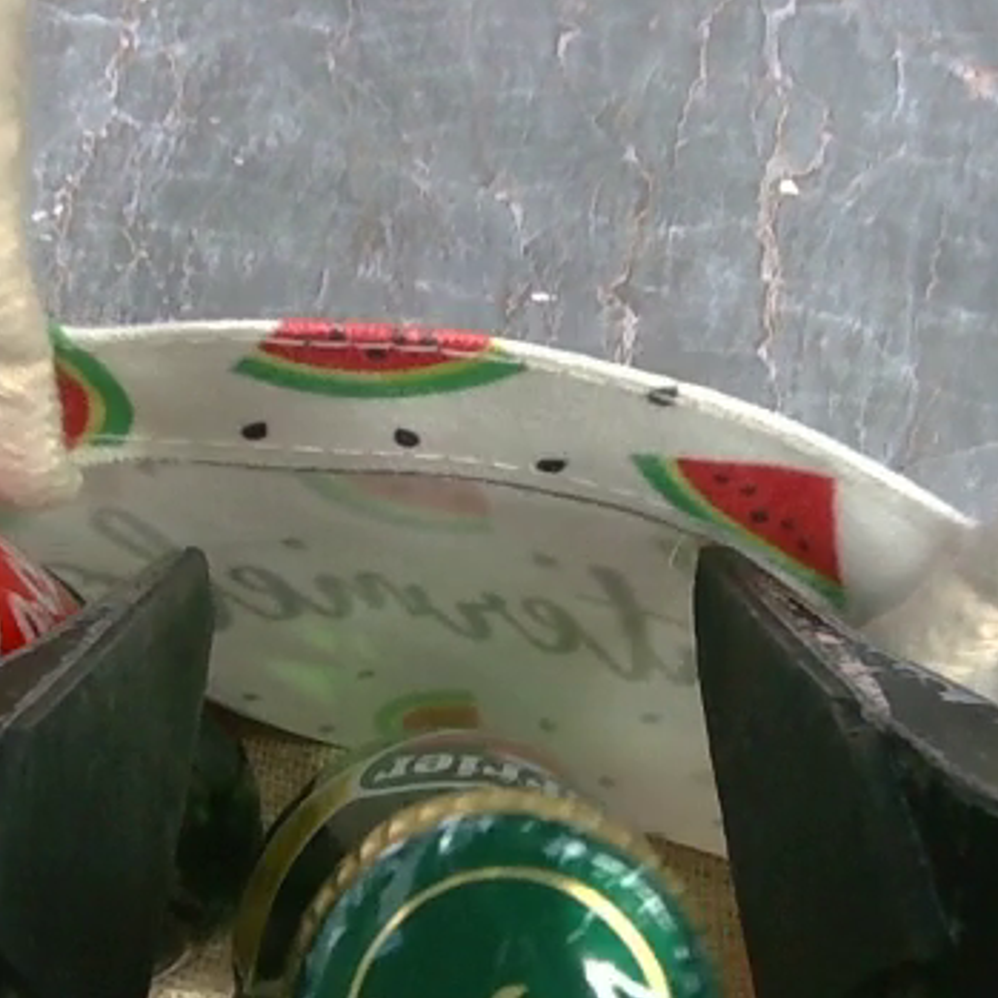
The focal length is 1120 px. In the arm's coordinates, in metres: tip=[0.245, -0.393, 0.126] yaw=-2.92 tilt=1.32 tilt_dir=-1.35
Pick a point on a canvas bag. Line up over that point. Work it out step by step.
Canvas bag: pixel (453, 524)
Going straight down, the gripper lands at: (448, 573)
Offset right in the image ≈ 0.001 m
Offset up in the image ≈ 0.005 m
Image right, in the arm's axes = (cos(yaw), sin(yaw)) = (cos(-2.92), sin(-2.92)) = (-0.976, -0.220)
Image up, in the arm's axes = (-sin(yaw), cos(yaw)) = (0.220, -0.976)
Move = offset right · image right + offset up · image up = 0.001 · (-0.976, -0.220) + 0.005 · (0.220, -0.976) = (0.000, -0.005) m
Target = tip + move = (0.245, -0.393) + (0.000, -0.005) = (0.245, -0.398) m
Length of the move = √(0.000² + (-0.005)²) = 0.005 m
Lined up before the move (within 0.02 m)? 0.005 < 0.02, so yes
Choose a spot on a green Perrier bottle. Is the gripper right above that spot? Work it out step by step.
Green Perrier bottle: pixel (458, 947)
Going straight down, the gripper lands at: (448, 573)
Offset right in the image ≈ 0.001 m
Offset up in the image ≈ -0.045 m
Image right, in the arm's axes = (cos(yaw), sin(yaw)) = (cos(-2.92), sin(-2.92)) = (-0.976, -0.220)
Image up, in the arm's axes = (-sin(yaw), cos(yaw)) = (0.220, -0.976)
Move = offset right · image right + offset up · image up = 0.001 · (-0.976, -0.220) + (-0.045) · (0.220, -0.976) = (-0.011, 0.044) m
Target = tip + move = (0.245, -0.393) + (-0.011, 0.044) = (0.234, -0.349) m
Length of the move = √((-0.011)² + 0.044²) = 0.045 m
Lined up (within 0.02 m)? 0.045 ≥ 0.02, so no
